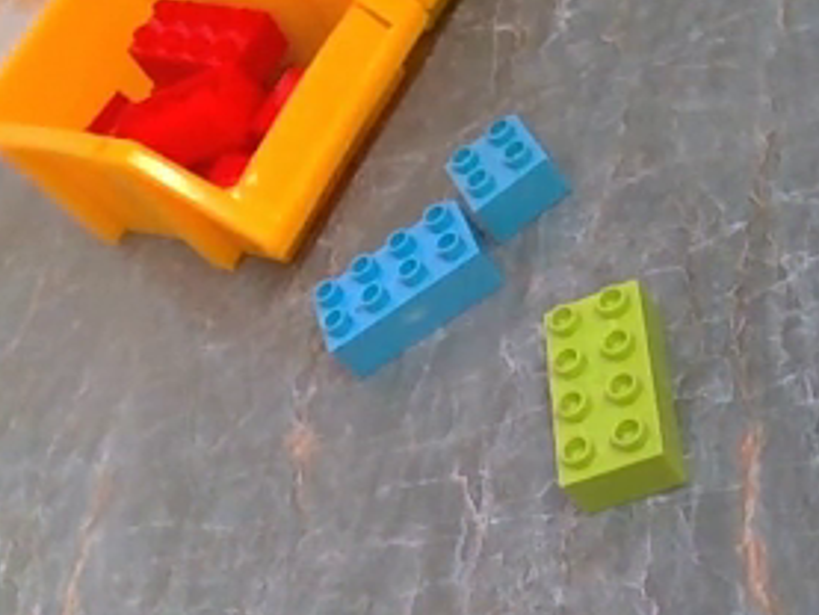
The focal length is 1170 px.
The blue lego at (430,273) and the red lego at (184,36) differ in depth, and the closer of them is the blue lego.
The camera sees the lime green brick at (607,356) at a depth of 13 inches.
